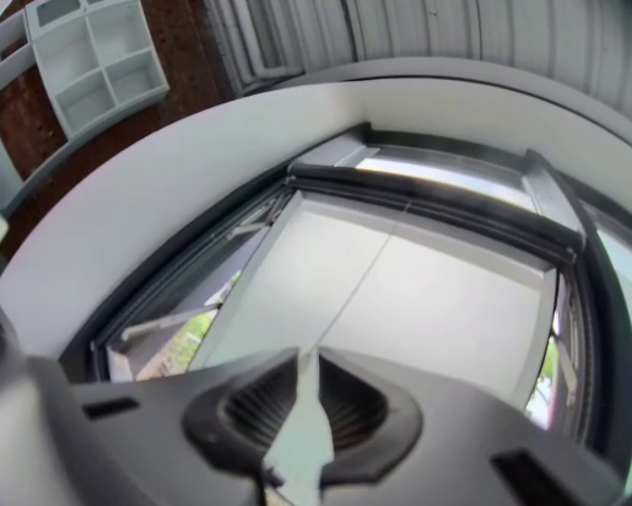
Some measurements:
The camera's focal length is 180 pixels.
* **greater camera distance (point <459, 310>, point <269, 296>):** Point <269, 296>
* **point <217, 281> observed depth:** 22 inches
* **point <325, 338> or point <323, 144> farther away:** Point <323, 144>
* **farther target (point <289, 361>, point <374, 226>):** Point <374, 226>
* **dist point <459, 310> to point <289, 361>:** 17 inches
